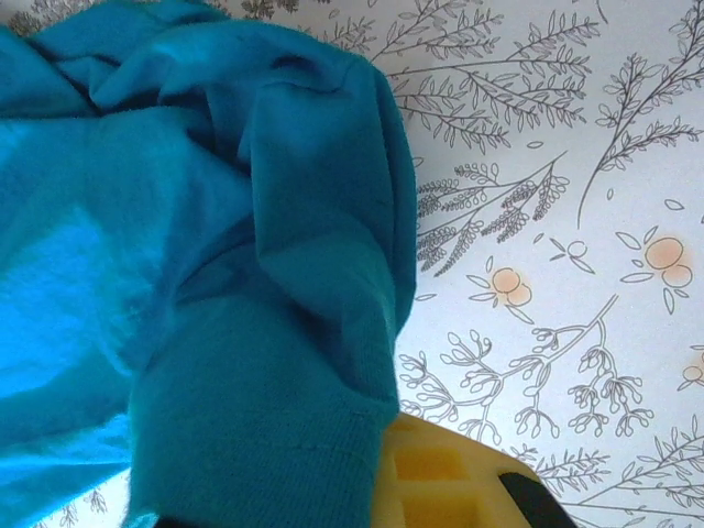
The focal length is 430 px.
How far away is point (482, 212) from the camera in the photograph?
17.4cm

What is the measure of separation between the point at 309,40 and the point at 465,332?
130 millimetres

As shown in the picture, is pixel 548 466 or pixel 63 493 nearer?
pixel 548 466

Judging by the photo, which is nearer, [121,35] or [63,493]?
[121,35]

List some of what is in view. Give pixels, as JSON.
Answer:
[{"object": "t-shirt", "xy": [253, 363]}]

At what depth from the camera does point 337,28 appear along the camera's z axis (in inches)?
7.04

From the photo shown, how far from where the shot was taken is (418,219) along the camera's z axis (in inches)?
7.08

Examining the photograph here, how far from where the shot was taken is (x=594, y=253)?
166 mm

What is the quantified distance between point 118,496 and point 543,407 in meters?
0.229

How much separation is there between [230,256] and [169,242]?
0.083ft

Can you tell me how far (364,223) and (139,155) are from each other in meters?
0.094

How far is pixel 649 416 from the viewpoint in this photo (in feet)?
0.550

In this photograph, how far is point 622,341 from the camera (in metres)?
0.167

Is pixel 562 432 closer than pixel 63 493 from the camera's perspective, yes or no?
Yes

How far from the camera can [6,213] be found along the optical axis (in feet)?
0.612

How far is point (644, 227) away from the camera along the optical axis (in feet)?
0.526

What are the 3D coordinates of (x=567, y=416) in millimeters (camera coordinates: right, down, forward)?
(87, 63, 175)

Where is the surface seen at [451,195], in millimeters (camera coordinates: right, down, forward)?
(39, -28, 176)
